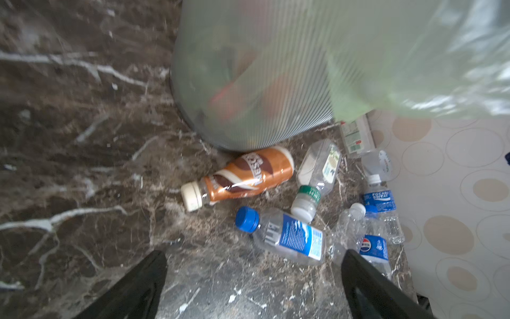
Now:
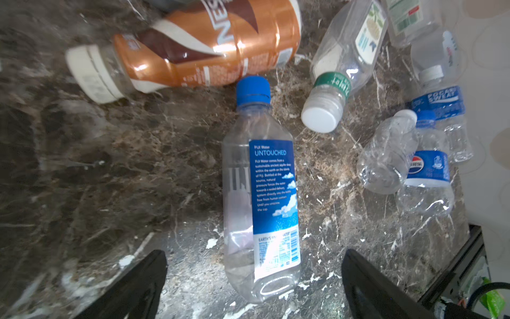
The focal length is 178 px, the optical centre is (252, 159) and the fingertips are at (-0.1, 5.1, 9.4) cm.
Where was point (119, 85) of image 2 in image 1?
[203, 201]
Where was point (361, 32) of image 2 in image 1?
[325, 165]
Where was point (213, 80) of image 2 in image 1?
[247, 196]
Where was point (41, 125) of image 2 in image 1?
[154, 217]
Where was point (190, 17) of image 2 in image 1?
[241, 171]
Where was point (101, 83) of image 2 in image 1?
[196, 202]
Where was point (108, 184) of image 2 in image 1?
[180, 254]
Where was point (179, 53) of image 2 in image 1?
[234, 188]
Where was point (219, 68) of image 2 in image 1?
[252, 193]
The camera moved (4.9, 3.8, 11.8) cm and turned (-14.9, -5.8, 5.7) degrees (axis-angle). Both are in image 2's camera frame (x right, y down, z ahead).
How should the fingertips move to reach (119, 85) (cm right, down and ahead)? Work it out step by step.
Same point in image 1: (203, 201)
Lens distortion: small
Corrected for the turn = (203, 201) rotated by (14.9, 5.8, -5.7) degrees = (225, 157)
Disparity in x = 225 - 119 = 106 px
Pixels from centre = 225 - 252 = -27 px
Depth = (focal length * move right - pixels from centre * move ahead) / disparity = (178 * 4.9 - (-27) * 11.8) / 106 = (872.2 - (-318.6)) / 106 = 1190.8 / 106 = 11.2 cm
Right of the camera ≈ -8.4 cm
Down from the camera ≈ -4.4 cm
From the fingertips = (right, down, depth) - fingertips = (-8.4, -4.4, 11.2) - (-0.1, 5.1, 9.4) = (-8.3, -9.5, 1.8) cm
Between the fingers? no
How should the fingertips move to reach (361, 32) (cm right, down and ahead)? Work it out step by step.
Same point in image 1: (325, 165)
Lens distortion: small, but non-square pixels can throw off triangulation
Depth by eye ≈ 19.1 cm
Right of the camera ≈ 11.7 cm
Down from the camera ≈ -12.7 cm
From the fingertips = (right, down, depth) - fingertips = (11.7, -12.7, 19.1) - (-0.1, 5.1, 9.4) = (11.8, -17.8, 9.7) cm
Between the fingers? no
